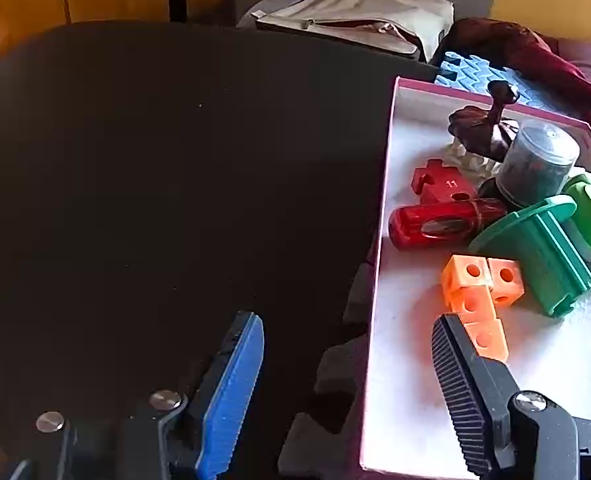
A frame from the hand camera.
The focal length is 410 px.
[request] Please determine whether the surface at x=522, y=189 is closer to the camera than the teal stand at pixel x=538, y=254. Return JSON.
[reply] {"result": false}
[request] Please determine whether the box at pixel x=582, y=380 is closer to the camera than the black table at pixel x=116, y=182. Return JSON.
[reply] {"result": true}
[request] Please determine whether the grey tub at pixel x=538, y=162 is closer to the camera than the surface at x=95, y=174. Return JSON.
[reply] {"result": true}
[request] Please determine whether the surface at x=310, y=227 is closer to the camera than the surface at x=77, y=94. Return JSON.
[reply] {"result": true}
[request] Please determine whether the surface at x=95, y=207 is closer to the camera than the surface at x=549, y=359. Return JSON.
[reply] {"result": false}
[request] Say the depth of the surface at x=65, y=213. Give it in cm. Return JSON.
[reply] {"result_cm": 27.0}
